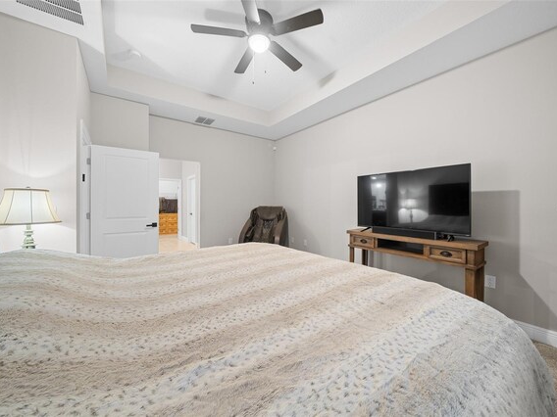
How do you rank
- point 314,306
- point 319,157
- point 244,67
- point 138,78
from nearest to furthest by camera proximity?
point 314,306 → point 244,67 → point 138,78 → point 319,157

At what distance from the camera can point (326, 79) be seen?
11.1 feet

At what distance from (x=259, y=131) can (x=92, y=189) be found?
3002 mm

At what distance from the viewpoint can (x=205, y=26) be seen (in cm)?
215

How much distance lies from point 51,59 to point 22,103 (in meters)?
0.50

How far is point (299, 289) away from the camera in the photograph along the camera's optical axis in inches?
43.5

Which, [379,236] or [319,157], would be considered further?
[319,157]

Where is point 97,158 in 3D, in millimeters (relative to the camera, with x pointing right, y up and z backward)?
(-2301, 644, -3095)

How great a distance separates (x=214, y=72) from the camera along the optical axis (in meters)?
3.32

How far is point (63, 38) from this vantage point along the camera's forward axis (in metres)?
2.29

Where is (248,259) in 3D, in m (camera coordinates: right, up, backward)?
(-0.20, -0.34, -1.62)

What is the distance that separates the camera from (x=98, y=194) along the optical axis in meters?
3.11

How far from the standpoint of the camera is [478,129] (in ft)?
8.21

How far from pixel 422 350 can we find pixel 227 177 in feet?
15.2

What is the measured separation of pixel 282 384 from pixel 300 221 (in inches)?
170

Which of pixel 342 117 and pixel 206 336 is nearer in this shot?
pixel 206 336

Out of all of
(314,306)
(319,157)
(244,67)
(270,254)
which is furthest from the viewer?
(319,157)

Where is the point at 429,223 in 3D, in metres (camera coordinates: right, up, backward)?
(1.60, -0.16, -2.57)

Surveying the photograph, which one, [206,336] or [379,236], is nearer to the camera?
[206,336]

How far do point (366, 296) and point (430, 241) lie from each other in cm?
180

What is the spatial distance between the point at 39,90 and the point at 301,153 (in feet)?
12.1

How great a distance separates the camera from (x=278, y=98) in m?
4.07

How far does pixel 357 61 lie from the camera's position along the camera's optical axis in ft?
9.68
